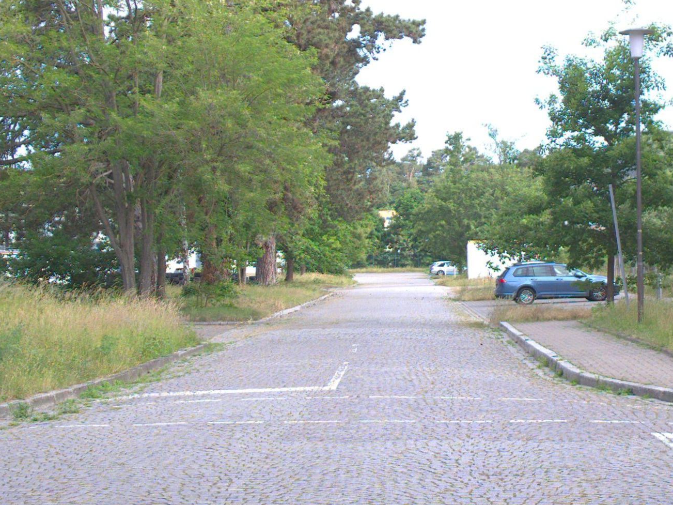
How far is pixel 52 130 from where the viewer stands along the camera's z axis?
176 feet

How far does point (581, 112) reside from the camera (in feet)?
144

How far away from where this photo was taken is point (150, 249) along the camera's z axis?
4893cm

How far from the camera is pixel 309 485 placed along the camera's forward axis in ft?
38.5

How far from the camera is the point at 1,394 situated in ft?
59.6

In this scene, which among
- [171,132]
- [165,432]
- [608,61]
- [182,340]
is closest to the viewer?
[165,432]

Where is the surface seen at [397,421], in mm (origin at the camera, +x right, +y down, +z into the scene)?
(561, 1542, 16273)

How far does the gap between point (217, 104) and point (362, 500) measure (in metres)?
33.7

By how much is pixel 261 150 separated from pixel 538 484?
33517 millimetres

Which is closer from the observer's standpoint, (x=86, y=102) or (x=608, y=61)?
(x=608, y=61)

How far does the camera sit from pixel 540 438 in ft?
48.1

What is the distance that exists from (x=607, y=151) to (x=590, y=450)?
29282 mm

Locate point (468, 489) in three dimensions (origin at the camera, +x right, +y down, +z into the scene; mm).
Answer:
(852, 1512, 11376)

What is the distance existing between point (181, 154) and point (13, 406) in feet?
91.7

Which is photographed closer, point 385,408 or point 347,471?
point 347,471

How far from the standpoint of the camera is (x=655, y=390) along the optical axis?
20.7 metres

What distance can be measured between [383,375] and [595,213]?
19140mm

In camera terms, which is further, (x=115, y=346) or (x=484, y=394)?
(x=115, y=346)

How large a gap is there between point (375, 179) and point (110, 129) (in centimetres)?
3310

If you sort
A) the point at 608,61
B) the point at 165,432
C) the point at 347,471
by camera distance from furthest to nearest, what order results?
the point at 608,61
the point at 165,432
the point at 347,471

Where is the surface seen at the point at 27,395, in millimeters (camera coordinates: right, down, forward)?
(-3260, 1493, 18712)

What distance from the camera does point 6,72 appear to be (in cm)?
4685

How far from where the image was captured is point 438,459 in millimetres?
13077
